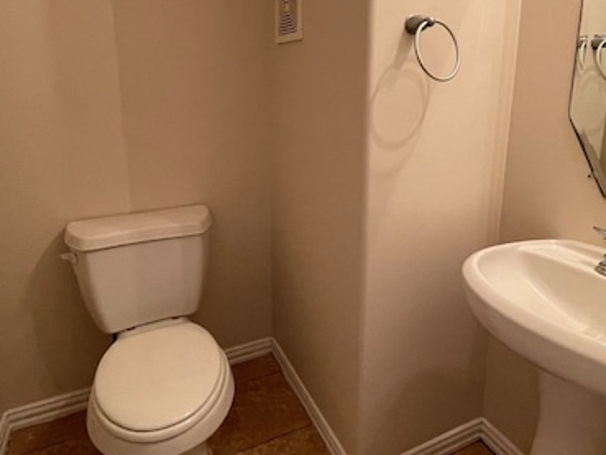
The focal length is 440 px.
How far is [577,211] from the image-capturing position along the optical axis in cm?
109

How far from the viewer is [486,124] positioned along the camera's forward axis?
119 cm

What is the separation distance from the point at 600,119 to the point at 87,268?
1549 millimetres

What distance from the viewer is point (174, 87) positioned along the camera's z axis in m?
1.58

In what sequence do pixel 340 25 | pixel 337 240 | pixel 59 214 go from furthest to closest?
pixel 59 214 > pixel 337 240 > pixel 340 25

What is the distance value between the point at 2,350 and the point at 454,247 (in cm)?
156

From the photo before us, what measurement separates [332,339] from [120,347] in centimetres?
64

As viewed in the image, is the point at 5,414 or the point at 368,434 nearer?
the point at 368,434

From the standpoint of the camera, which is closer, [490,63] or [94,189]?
[490,63]

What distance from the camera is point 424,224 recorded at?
47.6 inches

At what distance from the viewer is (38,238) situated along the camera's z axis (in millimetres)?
1610

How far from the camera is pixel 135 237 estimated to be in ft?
4.99

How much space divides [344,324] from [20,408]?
1.25 meters

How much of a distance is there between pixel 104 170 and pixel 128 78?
329mm

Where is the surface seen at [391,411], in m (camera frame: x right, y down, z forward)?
(0.28, 0.54, 1.39)

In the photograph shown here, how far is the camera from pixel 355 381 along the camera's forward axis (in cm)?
134

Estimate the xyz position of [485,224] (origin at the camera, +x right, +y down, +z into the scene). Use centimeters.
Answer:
(57, -1, 130)

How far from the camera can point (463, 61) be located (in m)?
1.09

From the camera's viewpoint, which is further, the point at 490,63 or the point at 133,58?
the point at 133,58

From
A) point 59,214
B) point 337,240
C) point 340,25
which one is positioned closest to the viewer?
point 340,25

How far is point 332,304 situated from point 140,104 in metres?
0.95

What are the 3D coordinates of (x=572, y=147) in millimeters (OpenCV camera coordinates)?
(717, -212, 1060)

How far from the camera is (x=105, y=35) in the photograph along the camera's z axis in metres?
1.45
